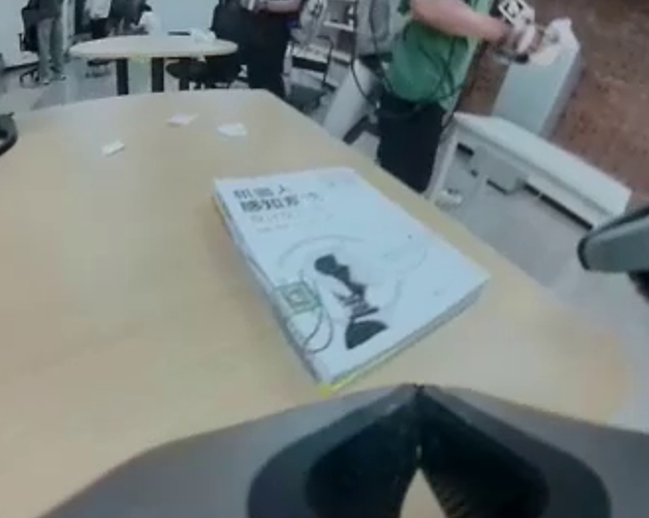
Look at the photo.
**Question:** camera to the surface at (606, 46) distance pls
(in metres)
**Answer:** approx. 1.51 metres

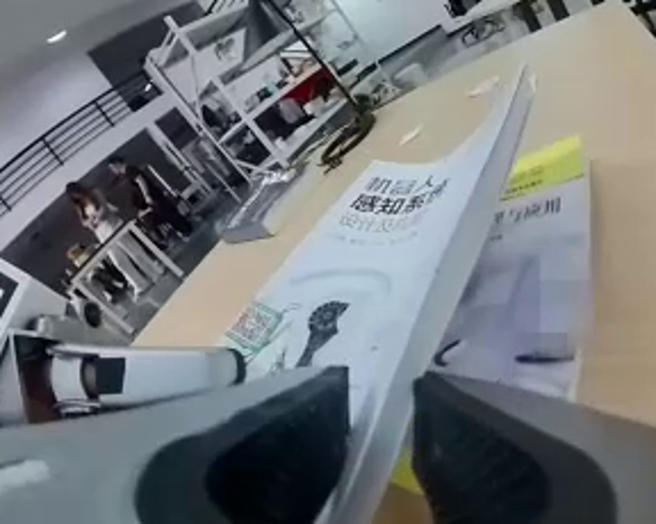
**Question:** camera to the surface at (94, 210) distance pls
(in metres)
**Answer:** approx. 3.68 metres

